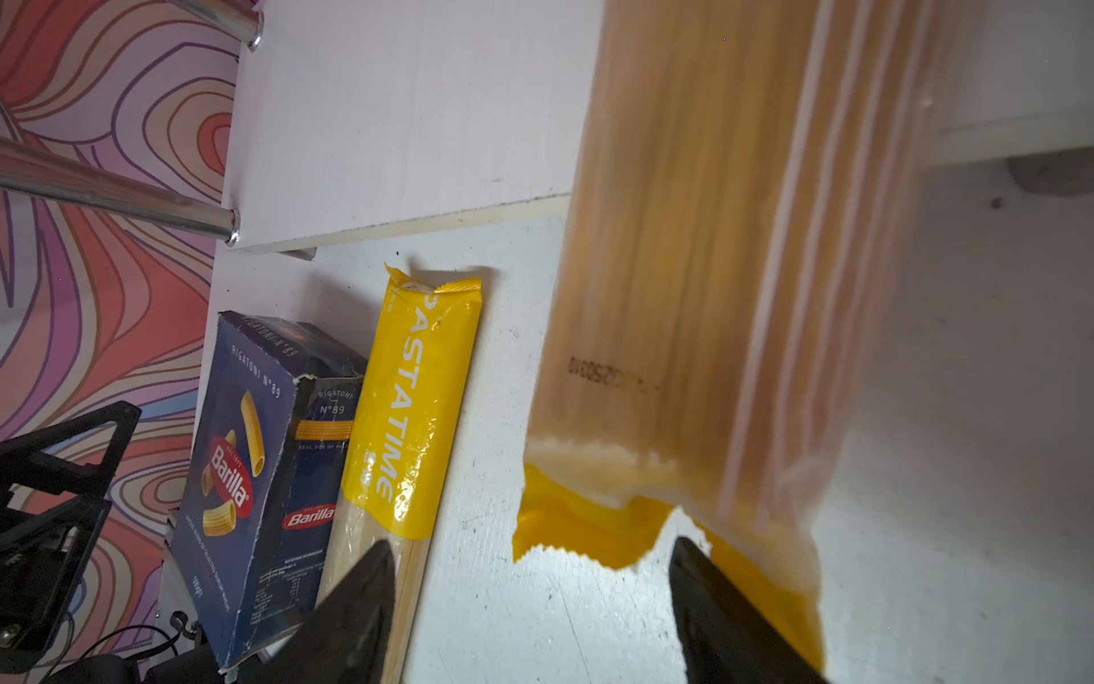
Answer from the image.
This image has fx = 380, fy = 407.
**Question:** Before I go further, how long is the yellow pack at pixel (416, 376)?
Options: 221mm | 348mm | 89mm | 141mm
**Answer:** 141mm

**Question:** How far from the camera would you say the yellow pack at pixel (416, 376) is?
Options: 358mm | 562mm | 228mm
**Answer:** 228mm

